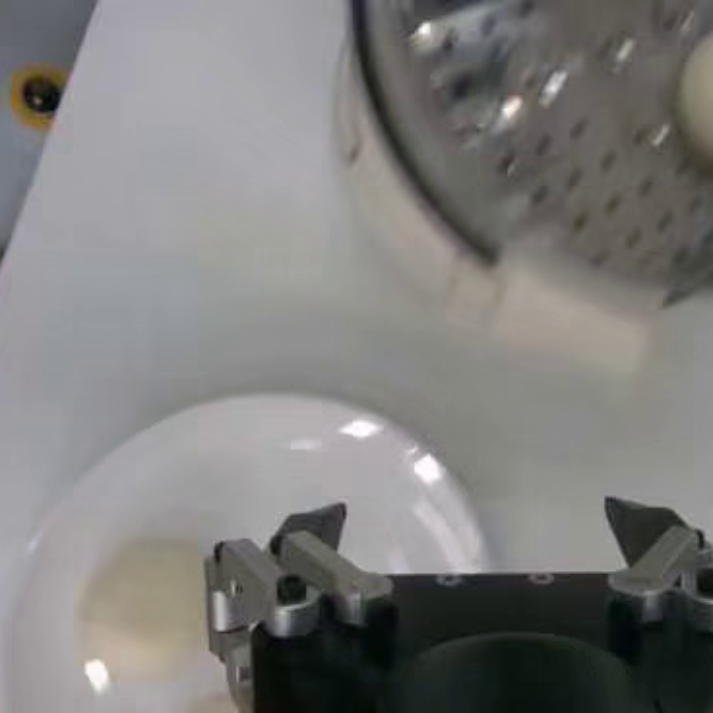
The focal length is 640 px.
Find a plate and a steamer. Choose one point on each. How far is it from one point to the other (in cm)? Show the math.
Plate: pixel (243, 514), depth: about 43.1 cm
Steamer: pixel (603, 134), depth: about 36.0 cm
Gap in the image plane: about 32.4 cm
Depth gap = 43.1 - 36.0 = 7.1 cm
Total distance = sqrt(gap in the image plane^2 + depth gap^2) = sqrt(32.4^2 + 7.1^2) = 33.2 cm
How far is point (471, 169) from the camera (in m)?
0.30
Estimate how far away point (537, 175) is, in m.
0.35
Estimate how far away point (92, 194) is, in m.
0.41
